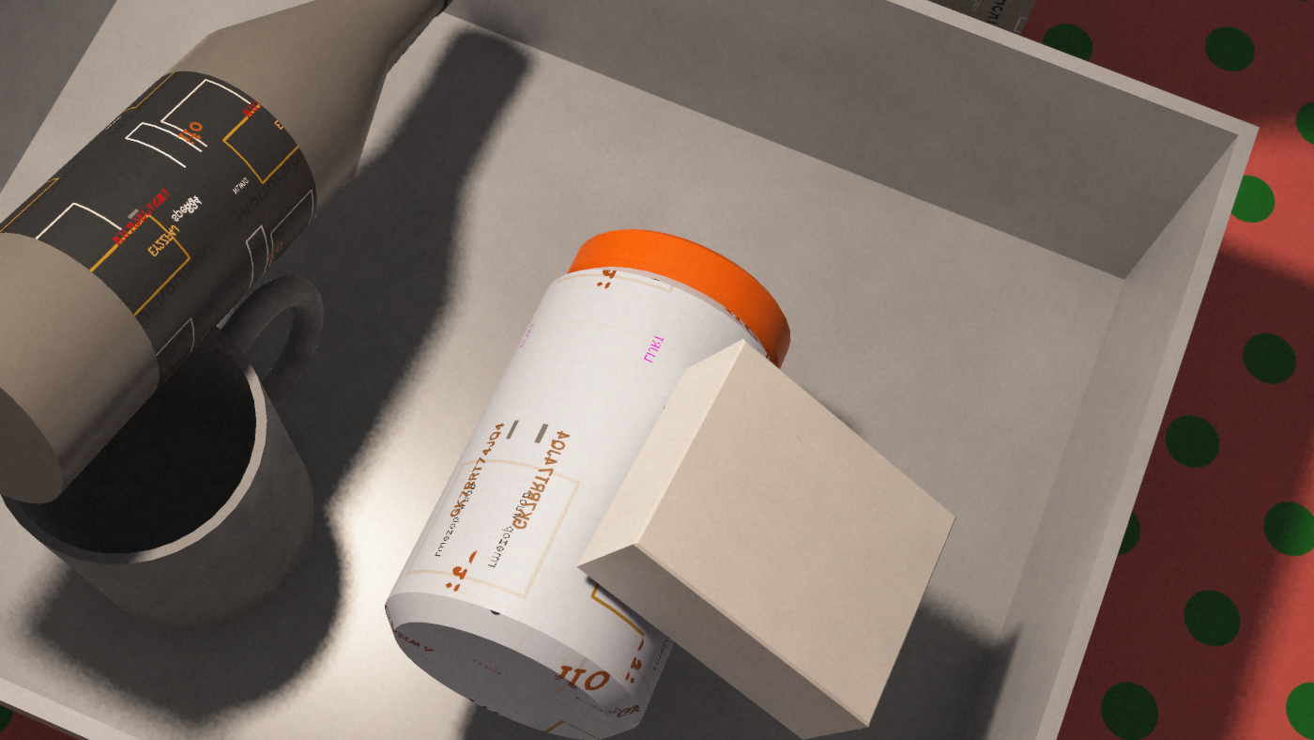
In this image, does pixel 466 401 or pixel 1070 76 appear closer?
pixel 1070 76

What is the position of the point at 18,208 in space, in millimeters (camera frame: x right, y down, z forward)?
(-171, -43, 467)

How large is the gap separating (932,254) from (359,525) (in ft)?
0.753

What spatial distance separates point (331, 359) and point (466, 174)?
86 millimetres

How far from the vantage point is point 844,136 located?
63.0 centimetres

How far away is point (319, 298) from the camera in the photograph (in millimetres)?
565

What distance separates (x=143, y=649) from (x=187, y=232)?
7.03 inches

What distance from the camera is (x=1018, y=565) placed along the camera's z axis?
60.5 centimetres

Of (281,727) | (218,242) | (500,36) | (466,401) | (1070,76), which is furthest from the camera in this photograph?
(500,36)

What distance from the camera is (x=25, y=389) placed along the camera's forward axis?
0.429 metres

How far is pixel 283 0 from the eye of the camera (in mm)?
665

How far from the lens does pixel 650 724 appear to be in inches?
22.90

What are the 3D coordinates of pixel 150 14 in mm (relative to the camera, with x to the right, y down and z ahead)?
(-192, -134, 660)

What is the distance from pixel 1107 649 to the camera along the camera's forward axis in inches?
23.62

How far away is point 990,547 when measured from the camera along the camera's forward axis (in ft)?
1.991

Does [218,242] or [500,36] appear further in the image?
[500,36]

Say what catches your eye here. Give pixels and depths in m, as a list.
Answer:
- jar [558,482]: 0.485 m
- box [771,544]: 0.465 m

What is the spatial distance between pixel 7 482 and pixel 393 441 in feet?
0.550
